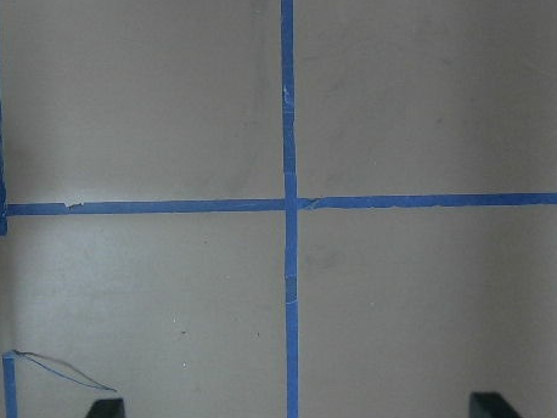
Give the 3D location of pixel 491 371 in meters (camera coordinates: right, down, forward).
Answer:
(0.185, 0.141, 0.500)

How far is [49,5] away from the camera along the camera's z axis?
455 millimetres

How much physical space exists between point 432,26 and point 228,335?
1.019 ft

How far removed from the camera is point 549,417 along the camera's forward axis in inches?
19.92

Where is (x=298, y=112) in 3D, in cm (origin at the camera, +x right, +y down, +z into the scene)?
(1.7, -8.0, 47.1)

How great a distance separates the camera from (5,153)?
0.466 meters

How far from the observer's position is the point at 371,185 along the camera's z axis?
1.574 ft

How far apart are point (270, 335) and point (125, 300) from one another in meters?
0.128

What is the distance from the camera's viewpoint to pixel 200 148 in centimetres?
47.1

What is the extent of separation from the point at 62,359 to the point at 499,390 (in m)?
0.381

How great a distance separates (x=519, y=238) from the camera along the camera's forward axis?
0.489m

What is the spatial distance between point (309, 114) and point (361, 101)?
0.146 feet

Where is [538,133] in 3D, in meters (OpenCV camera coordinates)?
(0.216, -0.063, 0.480)

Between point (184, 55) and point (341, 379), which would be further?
point (341, 379)

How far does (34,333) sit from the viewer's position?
18.98 inches

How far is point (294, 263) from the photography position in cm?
48.4

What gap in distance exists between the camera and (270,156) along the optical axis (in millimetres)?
474

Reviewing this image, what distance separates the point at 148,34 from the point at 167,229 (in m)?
0.162

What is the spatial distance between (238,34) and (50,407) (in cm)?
36.1

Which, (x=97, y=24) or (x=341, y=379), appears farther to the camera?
(x=341, y=379)
